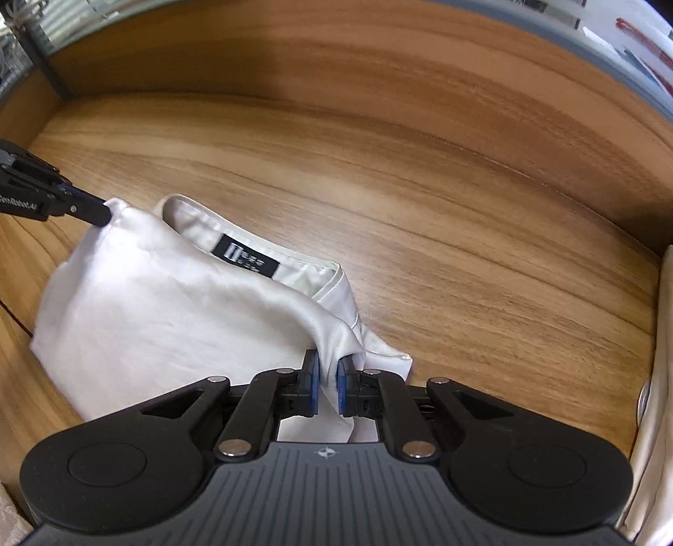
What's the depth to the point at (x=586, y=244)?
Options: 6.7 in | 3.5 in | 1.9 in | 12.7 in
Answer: 6.7 in
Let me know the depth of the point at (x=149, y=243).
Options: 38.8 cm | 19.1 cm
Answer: 19.1 cm
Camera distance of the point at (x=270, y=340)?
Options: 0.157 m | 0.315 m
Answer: 0.157 m
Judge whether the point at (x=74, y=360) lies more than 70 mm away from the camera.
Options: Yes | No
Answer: Yes
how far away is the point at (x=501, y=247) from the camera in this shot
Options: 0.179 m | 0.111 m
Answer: 0.179 m
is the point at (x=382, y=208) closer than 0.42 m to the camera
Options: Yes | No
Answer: Yes
